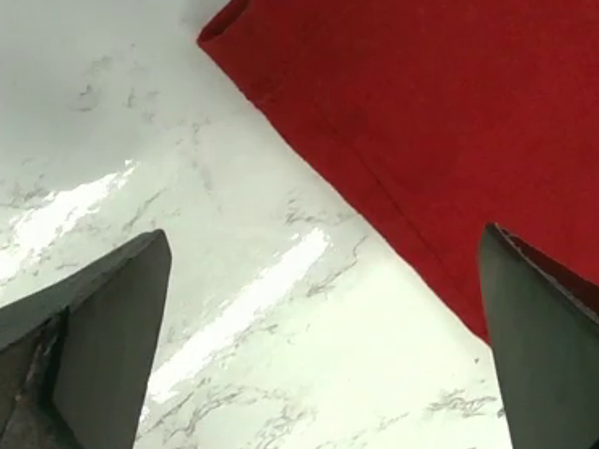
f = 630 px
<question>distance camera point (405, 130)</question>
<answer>0.203 metres</answer>
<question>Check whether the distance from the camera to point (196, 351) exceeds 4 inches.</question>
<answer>yes</answer>
